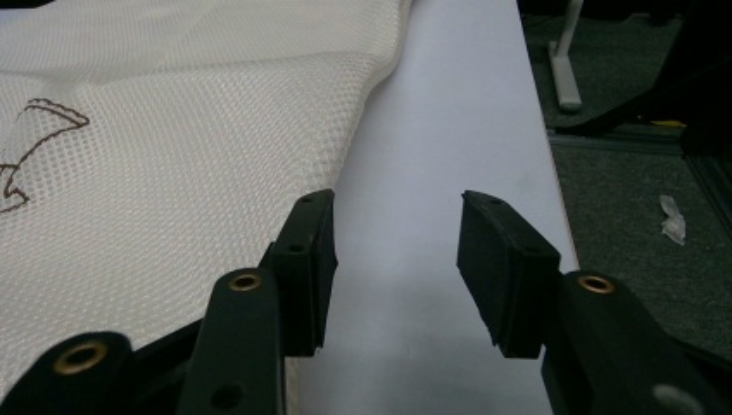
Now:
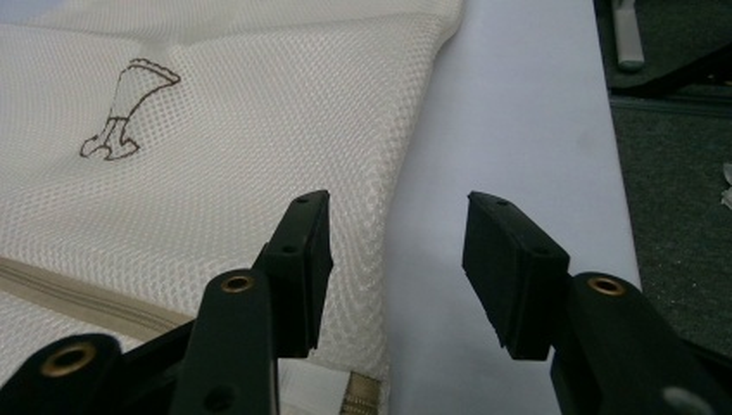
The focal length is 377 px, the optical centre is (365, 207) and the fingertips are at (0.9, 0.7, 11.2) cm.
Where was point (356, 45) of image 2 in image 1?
[279, 85]
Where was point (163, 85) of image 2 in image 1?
[65, 128]
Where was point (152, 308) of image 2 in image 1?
out of view
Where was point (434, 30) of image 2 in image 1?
[364, 68]
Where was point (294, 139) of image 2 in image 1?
[207, 187]
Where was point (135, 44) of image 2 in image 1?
[38, 82]
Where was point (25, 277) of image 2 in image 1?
out of view
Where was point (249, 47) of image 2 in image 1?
[166, 87]
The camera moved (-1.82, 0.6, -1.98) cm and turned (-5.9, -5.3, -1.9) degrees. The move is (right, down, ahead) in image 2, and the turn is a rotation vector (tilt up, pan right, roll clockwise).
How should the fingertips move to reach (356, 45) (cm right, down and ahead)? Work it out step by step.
Match in image 1: (279, 85)
Lens distortion: small
Without the rotation = (279, 85) rotated by (5.9, 5.3, 1.9) degrees = (317, 41)
Parallax in x = 317 − 356 = -39 px
Pixels from centre = 317 − 365 = -48 px
Depth = (focal length × move right − pixels from centre × move ahead) ÷ parallax = (377 × (-1.82) − (-48) × (-1.98)) ÷ (-39) = (-686.14 − 95.04) ÷ (-39) = -781.18 ÷ (-39) = 20.0 cm
Right of the camera = (x − centre x) × depth ÷ focal length = (356 − 365) × 20.0 ÷ 377 = -0.5 cm
Down from the camera = (y − centre y) × depth ÷ focal length = (45 − 207) × 20.0 ÷ 377 = -8.6 cm
Offset = (right, down, depth) − fingertips = (-0.5, -8.6, 20.0) − (0.9, 0.7, 11.2) = (-1.4, -9.3, 8.8) cm
Would the fingertips close on that exact spot? no
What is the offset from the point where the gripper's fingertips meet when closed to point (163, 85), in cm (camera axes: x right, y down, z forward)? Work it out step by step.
Match in image 1: (65, 128)
Lens distortion: small
Without the rotation = (65, 128) rotated by (5.9, 5.3, 1.9) degrees = (114, 84)
Parallax in x = 114 − 163 = -49 px
Pixels from centre = 114 − 365 = -251 px
Depth = (focal length × move right − pixels from centre × move ahead) ÷ parallax = (377 × (-1.82) − (-251) × (-1.98)) ÷ (-49) = (-686.14 − 496.98) ÷ (-49) = -1183.12 ÷ (-49) = 24.1 cm
Right of the camera ≈ -13.1 cm
Down from the camera ≈ -7.8 cm
Offset = (right, down, depth) − fingertips = (-13.1, -7.8, 24.1) − (0.9, 0.7, 11.2) = (-14.0, -8.5, 12.9) cm
Would the fingertips close on that exact spot? no
